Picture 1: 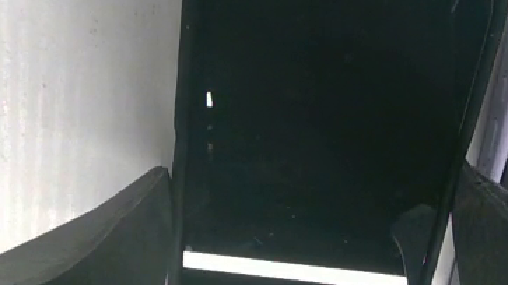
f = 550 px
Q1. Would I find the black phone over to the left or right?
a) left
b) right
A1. b) right

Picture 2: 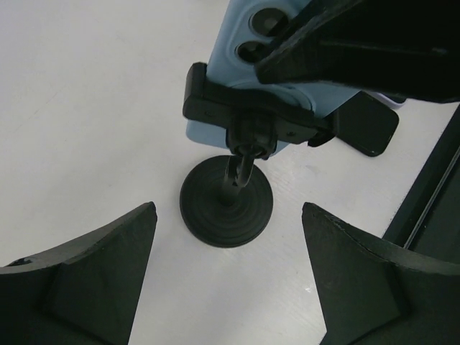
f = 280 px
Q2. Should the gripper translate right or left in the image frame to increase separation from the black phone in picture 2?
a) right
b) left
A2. b) left

